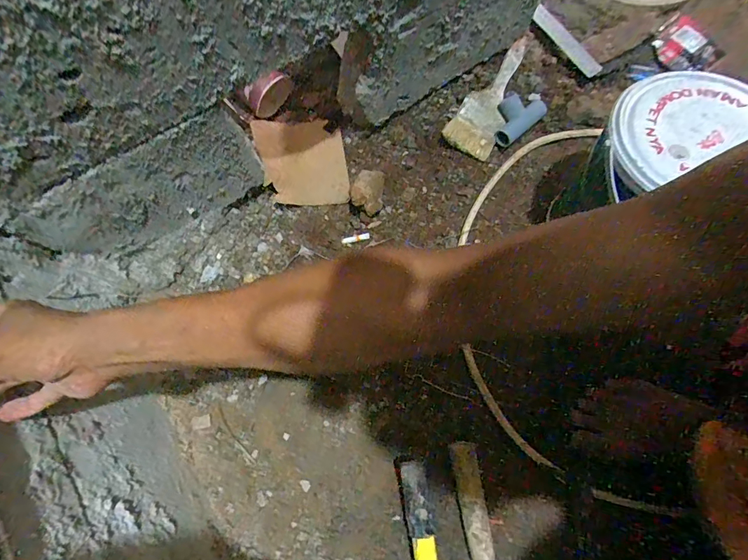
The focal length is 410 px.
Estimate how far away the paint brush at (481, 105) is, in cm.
63.2
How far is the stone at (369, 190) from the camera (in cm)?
61.0
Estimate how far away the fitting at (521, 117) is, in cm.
63.3
